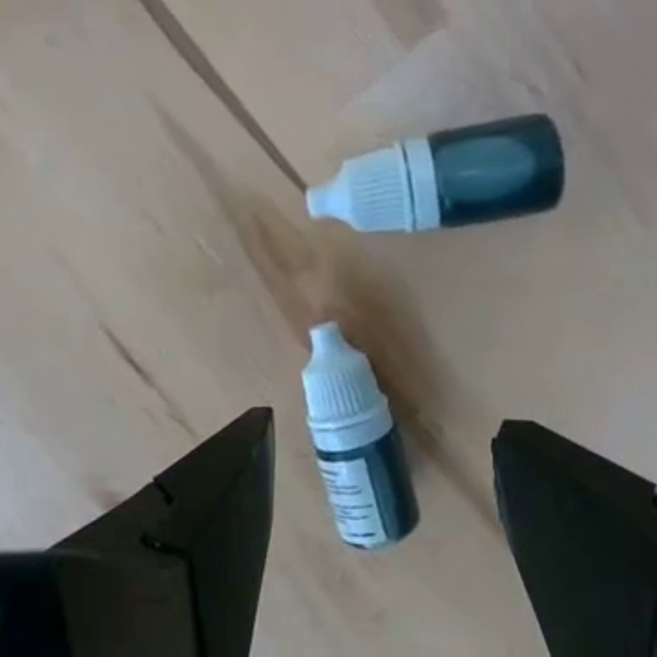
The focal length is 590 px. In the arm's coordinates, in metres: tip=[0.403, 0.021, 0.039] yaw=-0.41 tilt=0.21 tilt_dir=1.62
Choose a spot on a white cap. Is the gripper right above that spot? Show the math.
White cap: pixel (351, 420)
Spot straight below the gripper: (392, 412)
Offset right in the image: about -0.009 m
Offset up in the image: about 0.000 m
Image right, in the arm's axes = (cos(yaw), sin(yaw)) = (cos(-0.41), sin(-0.41)) = (0.917, -0.399)
Image up, in the arm's axes = (-sin(yaw), cos(yaw)) = (0.399, 0.917)
Move = offset right * image right + offset up * image up = -0.009 * (0.917, -0.399) + 0.000 * (0.399, 0.917) = (-0.008, 0.004) m
New position = tip + move = (0.403, 0.021) + (-0.008, 0.004) = (0.395, 0.025) m
Length of the move = sqrt((-0.008)^2 + 0.004^2) = 0.009 m
Lined up (within 0.02 m)? 0.009 < 0.02, so yes
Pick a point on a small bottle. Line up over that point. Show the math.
Small bottle: pixel (475, 174)
Spot straight below the gripper: (392, 412)
Offset right in the image: about 0.014 m
Offset up in the image: about 0.048 m
Image right, in the arm's axes = (cos(yaw), sin(yaw)) = (cos(-0.41), sin(-0.41)) = (0.917, -0.399)
Image up, in the arm's axes = (-sin(yaw), cos(yaw)) = (0.399, 0.917)
Move = offset right * image right + offset up * image up = 0.014 * (0.917, -0.399) + 0.048 * (0.399, 0.917) = (0.032, 0.038) m
New position = tip + move = (0.403, 0.021) + (0.032, 0.038) = (0.435, 0.059) m
Length of the move = sqrt(0.032^2 + 0.038^2) = 0.050 m
Lined up to begin with (within 0.02 m)? 0.050 >= 0.02, so no
